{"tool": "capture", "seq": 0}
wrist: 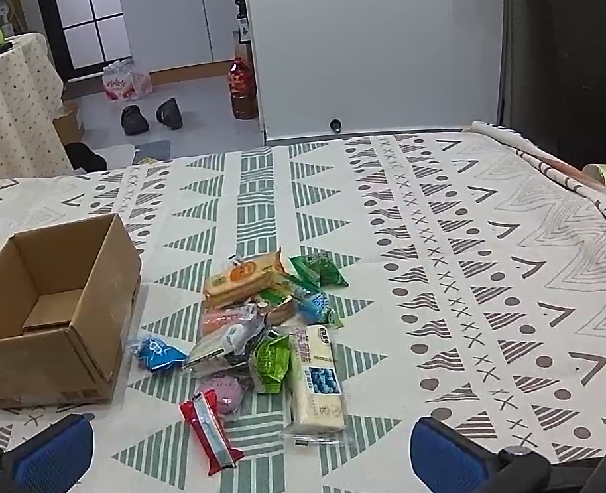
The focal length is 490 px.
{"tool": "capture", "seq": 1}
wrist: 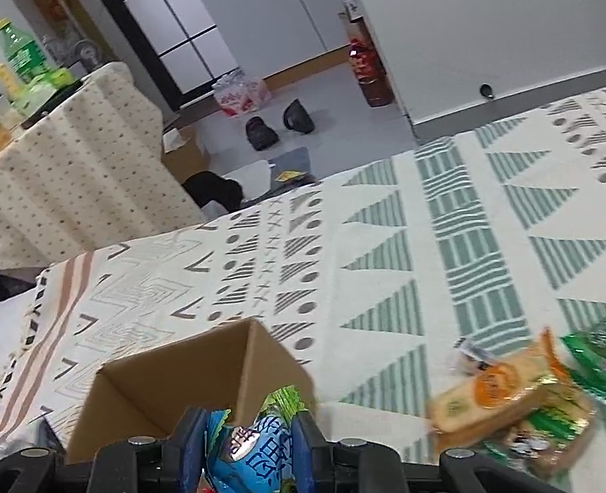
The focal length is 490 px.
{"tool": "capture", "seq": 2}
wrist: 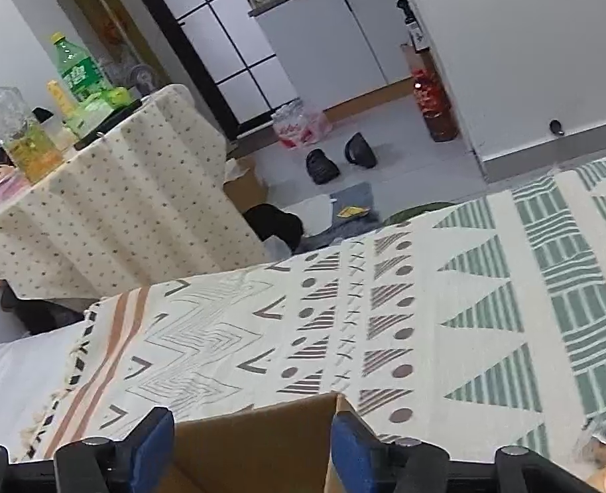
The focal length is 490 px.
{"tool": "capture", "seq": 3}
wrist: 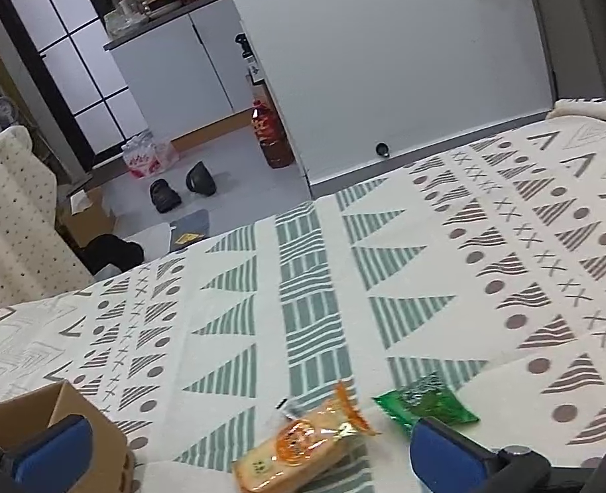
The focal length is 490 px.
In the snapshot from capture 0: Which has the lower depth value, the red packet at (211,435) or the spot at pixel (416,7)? red packet at (211,435)
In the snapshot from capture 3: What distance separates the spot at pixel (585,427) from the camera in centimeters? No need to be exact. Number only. 26
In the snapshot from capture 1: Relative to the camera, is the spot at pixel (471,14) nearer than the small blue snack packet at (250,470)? no
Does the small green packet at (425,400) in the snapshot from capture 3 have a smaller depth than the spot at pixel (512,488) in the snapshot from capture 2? no
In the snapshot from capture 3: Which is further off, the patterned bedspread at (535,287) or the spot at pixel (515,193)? spot at pixel (515,193)
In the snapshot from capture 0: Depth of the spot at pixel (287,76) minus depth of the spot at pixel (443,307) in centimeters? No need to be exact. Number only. 124
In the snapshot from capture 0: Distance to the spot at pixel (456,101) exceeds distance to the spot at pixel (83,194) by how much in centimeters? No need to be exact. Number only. 98
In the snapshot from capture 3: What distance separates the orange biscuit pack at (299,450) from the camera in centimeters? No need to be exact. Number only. 29
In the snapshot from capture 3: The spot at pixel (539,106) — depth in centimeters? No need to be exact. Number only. 153
